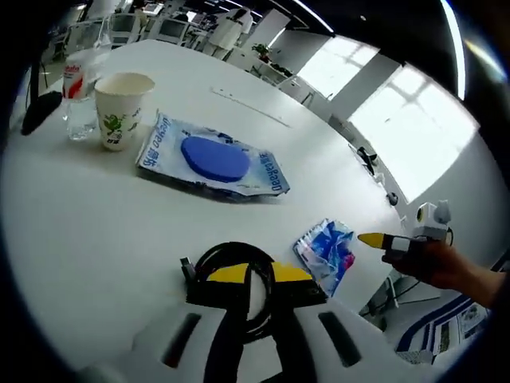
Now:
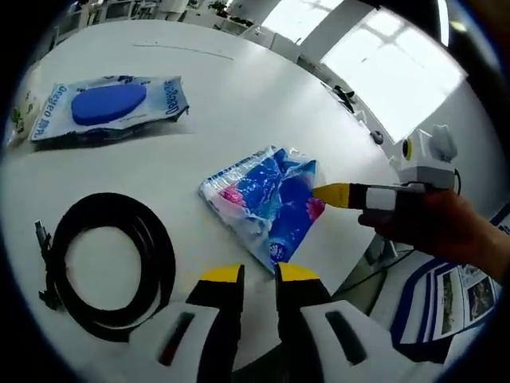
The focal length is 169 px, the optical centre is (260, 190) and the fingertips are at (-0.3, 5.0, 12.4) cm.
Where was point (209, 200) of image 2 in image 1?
[301, 254]
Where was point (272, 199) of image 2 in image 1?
[334, 255]
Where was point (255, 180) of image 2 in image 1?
[322, 242]
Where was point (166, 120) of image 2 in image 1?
[273, 195]
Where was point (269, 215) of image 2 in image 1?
[335, 263]
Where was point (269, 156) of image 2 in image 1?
[325, 226]
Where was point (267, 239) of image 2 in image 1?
[331, 278]
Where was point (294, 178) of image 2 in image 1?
[341, 243]
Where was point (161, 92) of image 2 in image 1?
[260, 165]
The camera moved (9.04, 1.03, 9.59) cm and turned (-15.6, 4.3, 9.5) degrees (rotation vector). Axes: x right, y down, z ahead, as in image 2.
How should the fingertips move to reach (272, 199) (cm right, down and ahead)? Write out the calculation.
In image 1: (334, 255)
Lens distortion: too large to triangulate
Depth by eye ≈ 16.6 cm
Right of the camera = (x − centre x) × depth / focal length = (272 − 260) × 16.6 / 169 = 1.2 cm
Down from the camera = (y − centre y) × depth / focal length = (199 − 190) × 16.6 / 169 = 0.9 cm
Offset = (right, down, depth) − fingertips = (1.2, 0.9, 16.6) − (-0.3, 5.0, 12.4) = (1.5, -4.1, 4.2) cm
If I closed now, would that point be between the fingertips? no
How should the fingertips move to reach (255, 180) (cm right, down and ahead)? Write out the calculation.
In image 1: (322, 242)
Lens distortion: too large to triangulate
Depth by eye ≈ 17.4 cm
Right of the camera = (x − centre x) × depth / focal length = (255 − 260) × 17.4 / 169 = -0.5 cm
Down from the camera = (y − centre y) × depth / focal length = (180 − 190) × 17.4 / 169 = -1.0 cm
Offset = (right, down, depth) − fingertips = (-0.5, -1.0, 17.4) − (-0.3, 5.0, 12.4) = (-0.2, -6.0, 5.0) cm
If I closed now, would that point be between the fingertips? no
